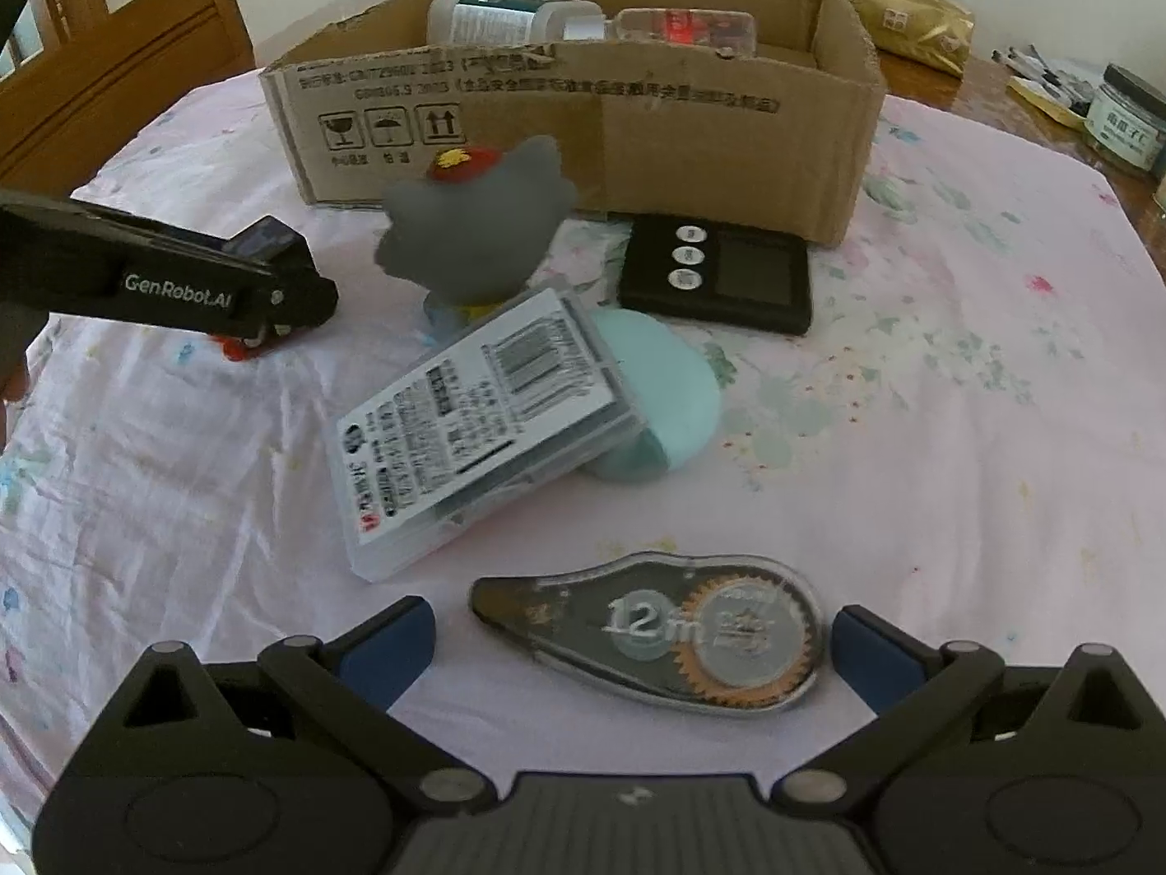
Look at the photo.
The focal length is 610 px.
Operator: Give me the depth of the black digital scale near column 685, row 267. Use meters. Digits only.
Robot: 0.211
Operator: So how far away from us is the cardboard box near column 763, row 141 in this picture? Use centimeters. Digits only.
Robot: 19.3
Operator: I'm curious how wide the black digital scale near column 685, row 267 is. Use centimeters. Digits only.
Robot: 6.8
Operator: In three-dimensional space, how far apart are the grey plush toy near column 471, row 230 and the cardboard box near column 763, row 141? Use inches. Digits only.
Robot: 4.4
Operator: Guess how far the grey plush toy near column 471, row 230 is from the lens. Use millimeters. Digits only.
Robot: 150
